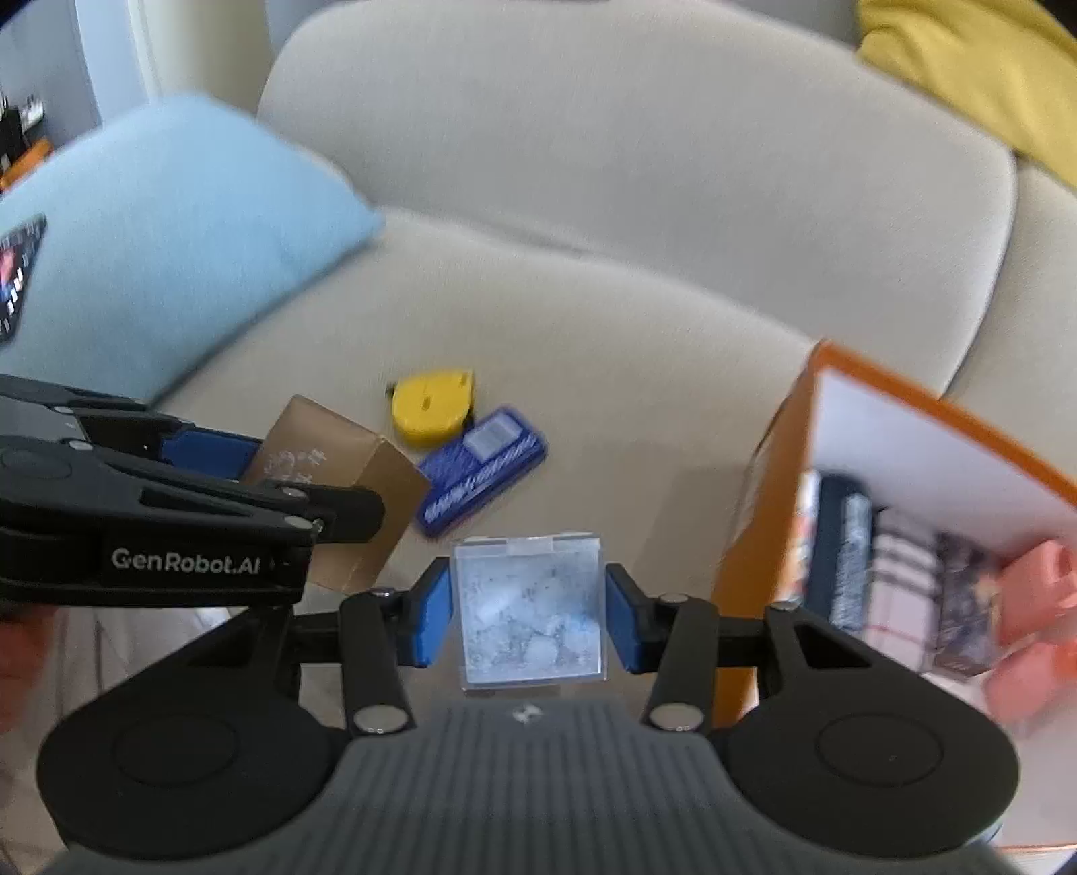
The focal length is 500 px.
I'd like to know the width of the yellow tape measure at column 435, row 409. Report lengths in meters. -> Best guess: 0.055 meters.
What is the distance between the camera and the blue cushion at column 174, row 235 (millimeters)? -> 307 millimeters, roughly.
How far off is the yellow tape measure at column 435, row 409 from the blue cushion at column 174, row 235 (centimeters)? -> 28.6 centimeters or so.
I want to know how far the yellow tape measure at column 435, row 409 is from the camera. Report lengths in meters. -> I'd estimate 0.312 meters.
